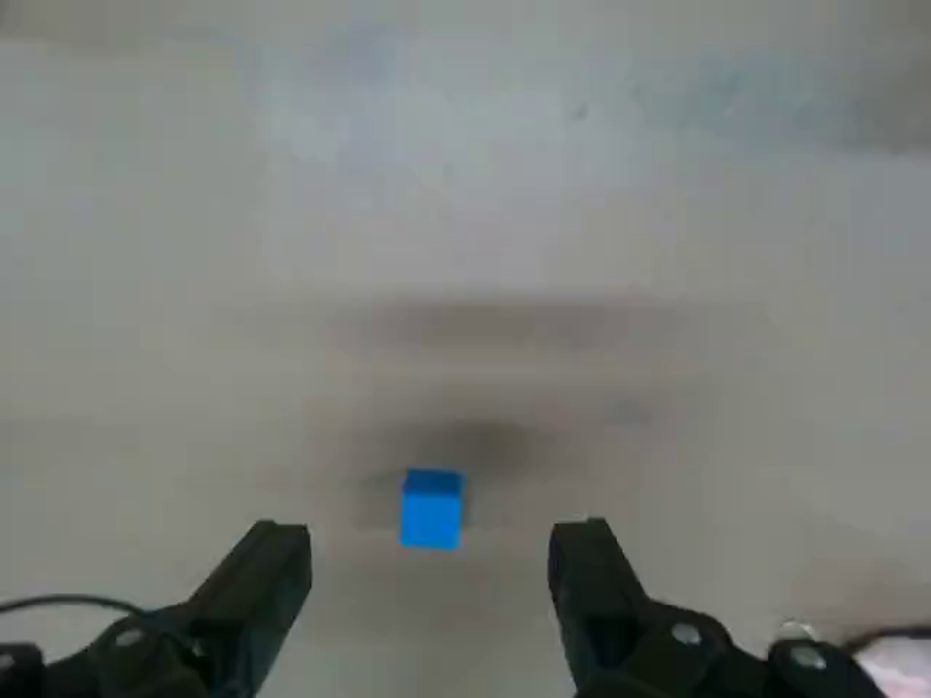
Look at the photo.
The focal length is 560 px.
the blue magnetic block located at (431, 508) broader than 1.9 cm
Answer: yes
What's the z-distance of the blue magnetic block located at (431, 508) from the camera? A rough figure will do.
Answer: around 33 cm
